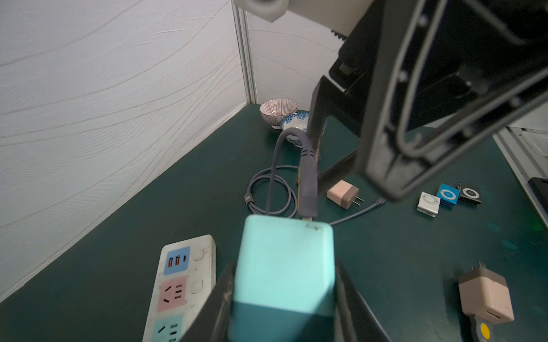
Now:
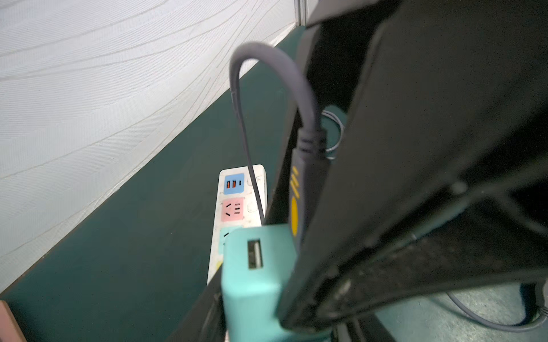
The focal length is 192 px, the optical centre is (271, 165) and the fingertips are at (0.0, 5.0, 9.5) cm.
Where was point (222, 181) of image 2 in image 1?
[164, 259]
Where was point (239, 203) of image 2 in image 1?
[182, 283]
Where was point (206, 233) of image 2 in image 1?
[138, 330]
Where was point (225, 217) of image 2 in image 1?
[162, 305]
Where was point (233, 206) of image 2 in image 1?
[174, 288]
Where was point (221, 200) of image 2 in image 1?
[160, 283]
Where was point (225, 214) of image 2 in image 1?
[163, 300]
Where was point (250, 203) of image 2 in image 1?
[194, 282]
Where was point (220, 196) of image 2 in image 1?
[159, 278]
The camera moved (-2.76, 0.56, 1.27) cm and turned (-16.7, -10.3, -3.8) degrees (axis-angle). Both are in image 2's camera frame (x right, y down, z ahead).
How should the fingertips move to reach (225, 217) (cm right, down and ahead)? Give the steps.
Same point in image 1: (162, 305)
Lens distortion: small
Corrected for the turn = (162, 305) rotated by (16.7, 10.3, 3.8) degrees = (209, 221)
Shift in x = 209 - 225 = -16 px
Pixels from centre = 209 - 271 = -62 px
Depth = (focal length × move right - pixels from centre × move ahead) / shift = (192 × (-2.76) - (-62) × 1.27) / (-16) = (-529.92 - (-78.74)) / (-16) = -451.18 / (-16) = 28.2 cm
Right of the camera ≈ -6.7 cm
Down from the camera ≈ 7.2 cm
From the fingertips = (right, down, depth) - fingertips = (-6.7, 7.2, 28.2) - (0.0, 5.0, 9.5) = (-6.7, 2.2, 18.7) cm
Is that point where the fingertips would close? no
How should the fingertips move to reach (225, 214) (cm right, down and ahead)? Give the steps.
Same point in image 1: (163, 300)
Lens distortion: small
Corrected for the turn = (163, 300) rotated by (16.7, 10.3, 3.8) degrees = (210, 218)
Shift in x = 210 - 225 = -15 px
Pixels from centre = 210 - 271 = -61 px
Depth = (focal length × move right - pixels from centre × move ahead) / shift = (192 × (-2.76) - (-61) × 1.27) / (-15) = (-529.92 - (-77.47)) / (-15) = -452.45 / (-15) = 30.2 cm
Right of the camera ≈ -7.1 cm
Down from the camera ≈ 7.2 cm
From the fingertips = (right, down, depth) - fingertips = (-7.1, 7.2, 30.2) - (0.0, 5.0, 9.5) = (-7.1, 2.2, 20.7) cm
Is that point where the fingertips would close? no
